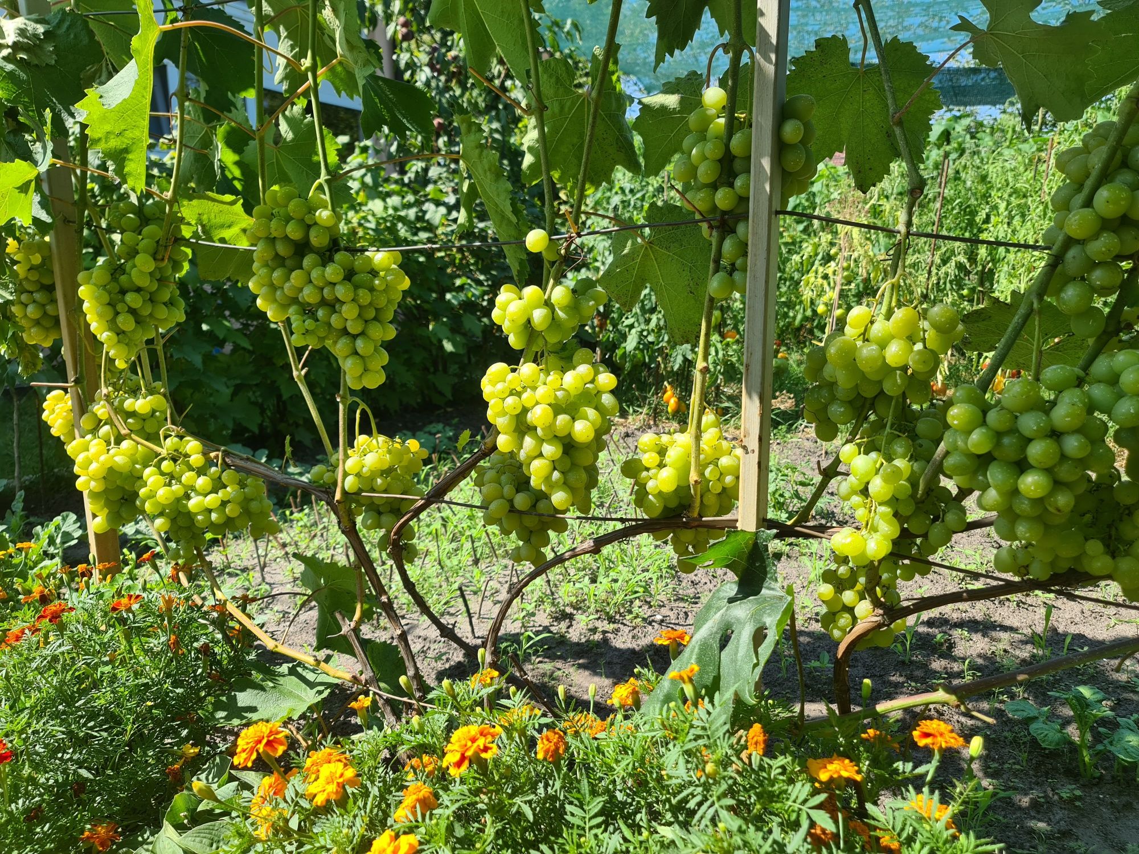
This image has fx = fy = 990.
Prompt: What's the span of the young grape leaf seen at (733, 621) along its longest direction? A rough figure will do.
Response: About 18cm

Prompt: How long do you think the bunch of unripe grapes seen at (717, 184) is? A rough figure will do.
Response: About 17cm

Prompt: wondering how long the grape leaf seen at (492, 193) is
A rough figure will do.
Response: About 16cm

